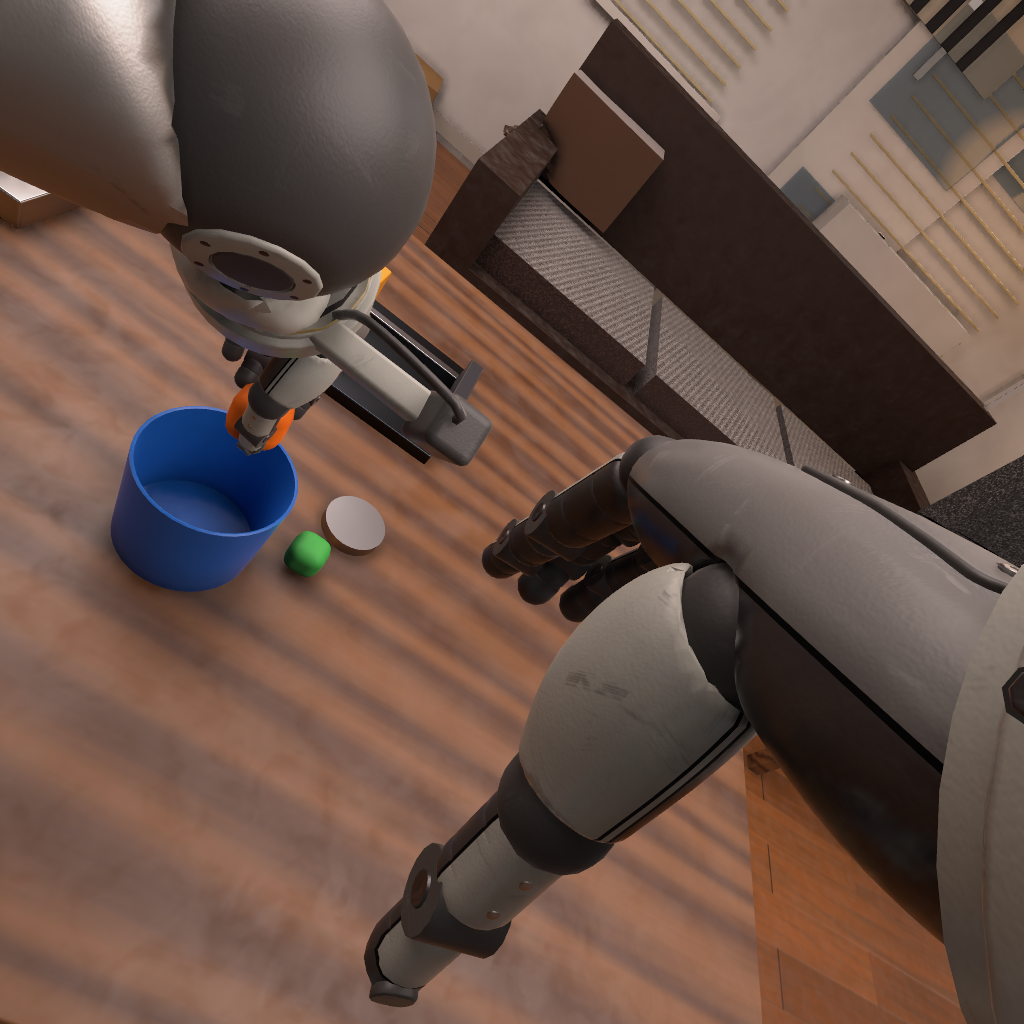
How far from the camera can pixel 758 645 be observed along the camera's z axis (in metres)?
0.066

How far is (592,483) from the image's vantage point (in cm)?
13.2

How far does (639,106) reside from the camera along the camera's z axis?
2.271 meters

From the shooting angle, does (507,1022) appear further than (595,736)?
Yes

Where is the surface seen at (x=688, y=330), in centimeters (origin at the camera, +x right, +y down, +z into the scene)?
(73.6, -75.7, 258.0)

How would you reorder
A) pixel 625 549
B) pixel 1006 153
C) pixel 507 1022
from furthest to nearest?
1. pixel 1006 153
2. pixel 625 549
3. pixel 507 1022

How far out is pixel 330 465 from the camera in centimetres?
58.0

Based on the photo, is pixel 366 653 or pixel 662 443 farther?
pixel 366 653

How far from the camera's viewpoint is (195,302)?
0.661 feet

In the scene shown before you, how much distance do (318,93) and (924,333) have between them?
399.3 cm

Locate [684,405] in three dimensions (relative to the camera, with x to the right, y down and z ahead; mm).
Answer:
(597, -368, 2139)

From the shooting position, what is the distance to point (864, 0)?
8.888 feet

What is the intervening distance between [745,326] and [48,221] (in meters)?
2.640

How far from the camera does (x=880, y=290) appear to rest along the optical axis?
10.557ft

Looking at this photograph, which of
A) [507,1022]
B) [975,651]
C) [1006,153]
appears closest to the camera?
[975,651]

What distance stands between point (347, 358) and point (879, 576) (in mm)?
180

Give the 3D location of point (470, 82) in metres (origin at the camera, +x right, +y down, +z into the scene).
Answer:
(-0.216, -2.234, 3.216)

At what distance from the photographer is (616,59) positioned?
2.198 meters

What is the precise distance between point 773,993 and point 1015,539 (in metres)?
1.514

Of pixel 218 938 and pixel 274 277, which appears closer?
pixel 274 277

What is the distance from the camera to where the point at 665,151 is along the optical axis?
2.343m

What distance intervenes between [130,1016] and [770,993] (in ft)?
6.140

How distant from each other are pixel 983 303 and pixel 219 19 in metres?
4.246
